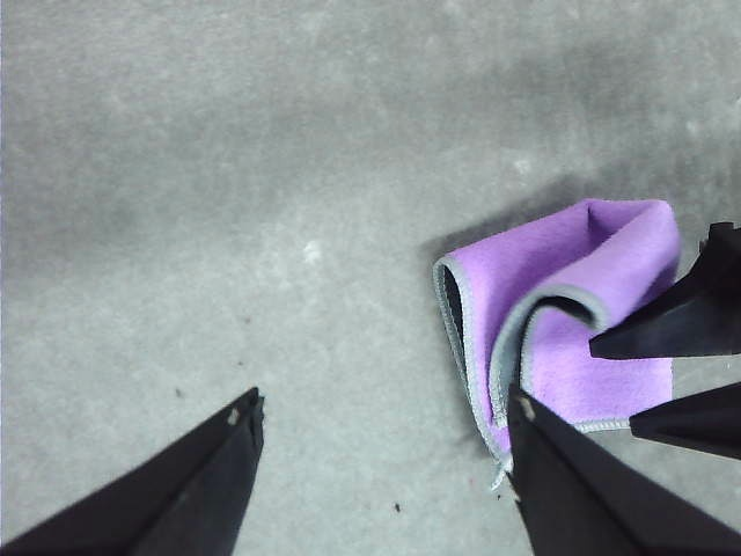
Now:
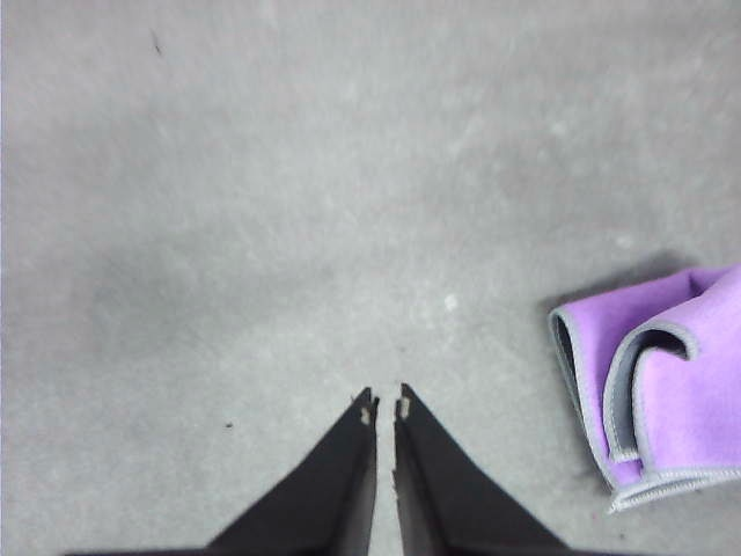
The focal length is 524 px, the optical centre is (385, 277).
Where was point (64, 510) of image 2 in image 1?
out of view
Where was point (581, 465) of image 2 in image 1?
[461, 429]
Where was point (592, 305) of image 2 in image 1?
[484, 251]
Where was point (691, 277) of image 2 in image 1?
[591, 210]
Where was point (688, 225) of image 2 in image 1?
[590, 143]
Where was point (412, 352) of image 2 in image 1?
[262, 322]
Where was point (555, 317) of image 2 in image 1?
[442, 268]
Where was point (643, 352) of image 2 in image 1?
[538, 309]
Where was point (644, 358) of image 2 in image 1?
[538, 315]
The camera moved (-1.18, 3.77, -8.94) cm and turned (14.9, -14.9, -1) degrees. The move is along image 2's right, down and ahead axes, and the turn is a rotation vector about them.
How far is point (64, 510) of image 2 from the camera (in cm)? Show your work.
In image 1: out of view, so can't triangulate
Depth ≈ 29.3 cm
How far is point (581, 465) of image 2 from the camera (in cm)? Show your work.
In image 1: (461, 429)
Lens distortion: small
Corrected for the turn = (461, 429) rotated by (-14.9, 14.9, 1) degrees = (625, 617)
Parallax in y = 617 - 465 = 152 px
Pixels from centre = 617 - 277 = 340 px
Depth = (focal length × move down - pixels from centre × move ahead) / parallax = (524 × 3.77 - 340 × (-8.94)) / 152 = (1975.48 - (-3039.6)) / 152 = 5015.08 / 152 = 33.0 cm
